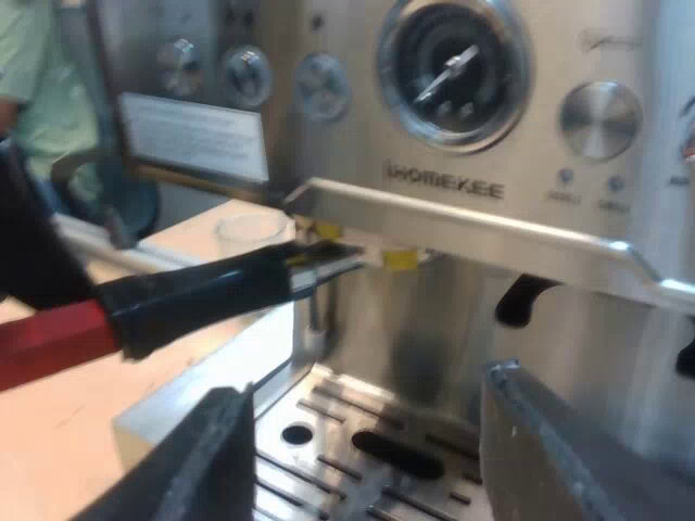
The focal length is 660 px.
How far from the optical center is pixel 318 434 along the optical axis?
0.385 m

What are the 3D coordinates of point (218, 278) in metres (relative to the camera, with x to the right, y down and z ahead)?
(-0.063, 0.003, 0.302)

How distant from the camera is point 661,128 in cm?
16.4

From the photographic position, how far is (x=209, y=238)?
2.472ft

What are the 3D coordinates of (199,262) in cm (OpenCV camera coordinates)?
(-15.2, -1.0, 64.2)

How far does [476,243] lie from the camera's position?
0.206 meters

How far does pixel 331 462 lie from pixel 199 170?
18.4cm

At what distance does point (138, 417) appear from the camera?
0.408 metres

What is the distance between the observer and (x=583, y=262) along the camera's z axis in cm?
18.8

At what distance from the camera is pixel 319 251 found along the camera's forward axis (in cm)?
33.1

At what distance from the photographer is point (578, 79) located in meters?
0.170

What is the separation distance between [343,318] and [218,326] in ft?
0.711

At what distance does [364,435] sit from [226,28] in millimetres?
242

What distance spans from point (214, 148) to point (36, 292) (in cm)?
9.4

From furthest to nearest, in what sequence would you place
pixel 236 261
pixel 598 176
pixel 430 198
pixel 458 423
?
pixel 458 423, pixel 236 261, pixel 430 198, pixel 598 176

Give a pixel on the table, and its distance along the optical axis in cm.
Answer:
[66,422], 48.2 cm

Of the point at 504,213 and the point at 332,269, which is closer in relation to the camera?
the point at 504,213

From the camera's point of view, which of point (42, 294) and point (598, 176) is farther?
point (42, 294)

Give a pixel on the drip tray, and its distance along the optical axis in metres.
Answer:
(326, 434), 0.384 metres
